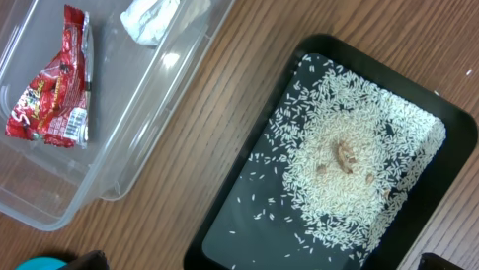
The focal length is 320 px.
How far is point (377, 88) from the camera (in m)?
0.323
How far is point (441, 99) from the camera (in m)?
0.297
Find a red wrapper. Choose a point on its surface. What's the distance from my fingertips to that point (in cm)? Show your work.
Where the fingertips would meet: pixel (260, 269), depth ≈ 9.5 cm
Red wrapper: pixel (49, 113), depth ≈ 30.3 cm
Forward = object depth − fingertip depth = 30.3 − 9.5 = 20.8 cm
Right of the fingertips ≈ -20.1 cm
Down from the fingertips ≈ -7.2 cm
Distance = √(forward² + right² + down²) = √(20.8² + (-20.1)² + (-7.2)²) = 29.8 cm
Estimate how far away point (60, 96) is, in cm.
30.2
